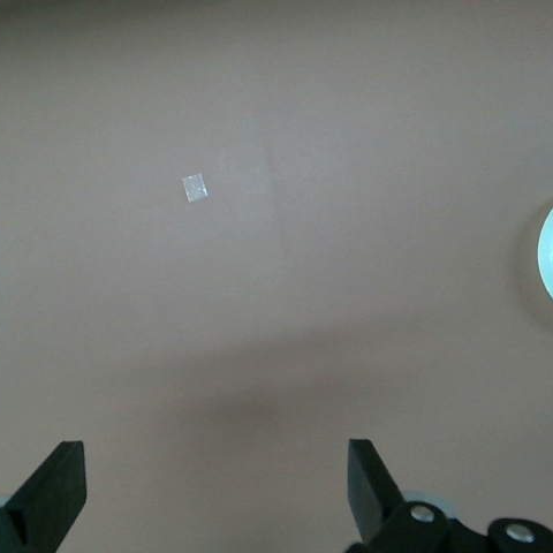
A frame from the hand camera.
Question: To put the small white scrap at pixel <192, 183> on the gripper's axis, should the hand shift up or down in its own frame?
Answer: up

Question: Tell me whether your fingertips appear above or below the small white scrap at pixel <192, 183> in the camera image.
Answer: below

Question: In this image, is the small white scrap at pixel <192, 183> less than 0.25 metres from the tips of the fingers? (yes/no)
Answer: no

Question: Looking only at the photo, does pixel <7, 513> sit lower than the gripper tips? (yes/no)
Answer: yes

